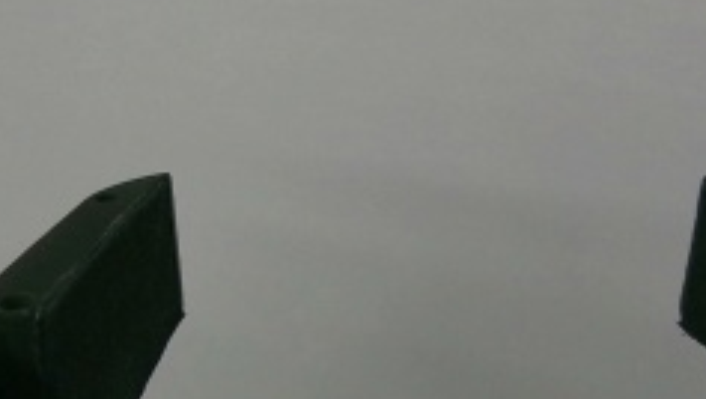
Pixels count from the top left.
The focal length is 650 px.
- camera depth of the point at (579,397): 15.3 centimetres
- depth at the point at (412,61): 23.5 centimetres
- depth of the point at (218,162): 20.3 centimetres
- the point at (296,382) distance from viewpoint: 15.7 centimetres
